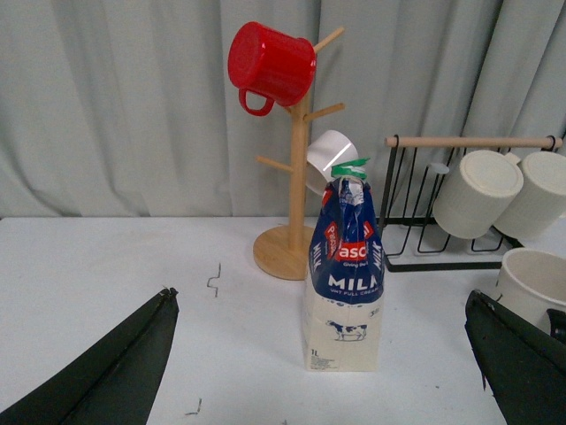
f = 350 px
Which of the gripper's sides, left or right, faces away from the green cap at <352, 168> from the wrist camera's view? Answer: left
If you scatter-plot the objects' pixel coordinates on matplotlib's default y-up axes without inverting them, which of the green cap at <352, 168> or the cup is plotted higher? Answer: the green cap
